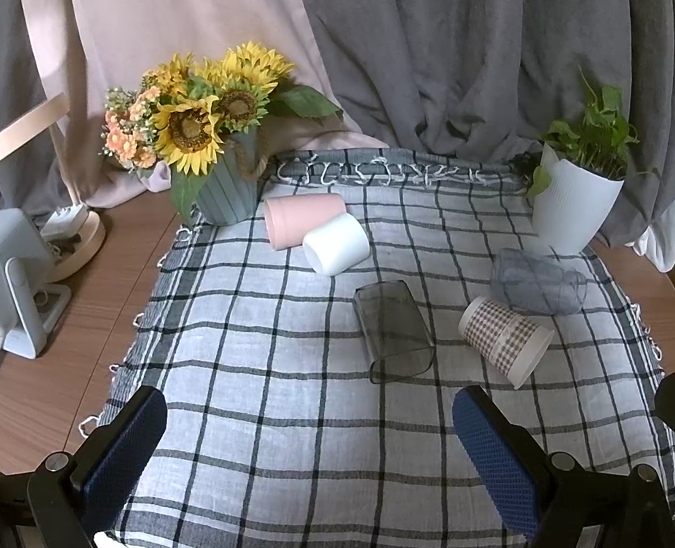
I need to know which of pixel (x=349, y=34) and pixel (x=455, y=510) is farther from the camera. Format: JSON

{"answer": "pixel (x=349, y=34)"}

I need to know which of pixel (x=345, y=481) and pixel (x=139, y=464) is farther from the camera. Format: JSON

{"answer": "pixel (x=345, y=481)"}

I need to know which of pixel (x=218, y=390) and pixel (x=413, y=127) is farther from the camera. Format: JSON

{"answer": "pixel (x=413, y=127)"}

Estimate how far from the lens pixel (x=381, y=375) is. [meters] Format: JSON

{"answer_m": 0.349}

Say how far pixel (x=381, y=375) is from pixel (x=349, y=34). [meters] Format: JSON

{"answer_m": 0.480}

